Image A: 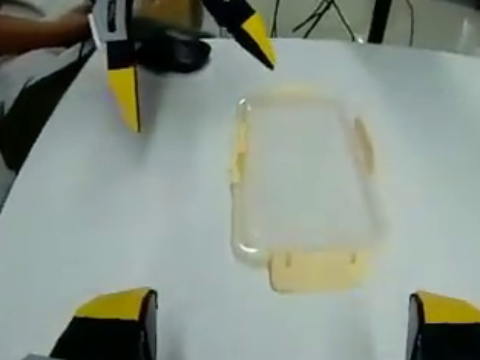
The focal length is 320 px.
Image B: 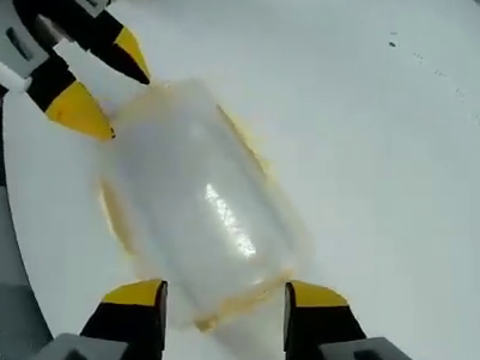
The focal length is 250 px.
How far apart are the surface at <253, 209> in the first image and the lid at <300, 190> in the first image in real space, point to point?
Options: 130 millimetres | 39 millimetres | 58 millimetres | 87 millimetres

39 millimetres

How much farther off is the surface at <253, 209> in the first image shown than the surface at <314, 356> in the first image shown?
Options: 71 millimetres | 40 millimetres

71 millimetres

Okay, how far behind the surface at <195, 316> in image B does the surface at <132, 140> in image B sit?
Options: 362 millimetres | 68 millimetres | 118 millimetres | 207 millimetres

68 millimetres

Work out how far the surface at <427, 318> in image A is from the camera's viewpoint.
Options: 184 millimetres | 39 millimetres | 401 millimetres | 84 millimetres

84 millimetres

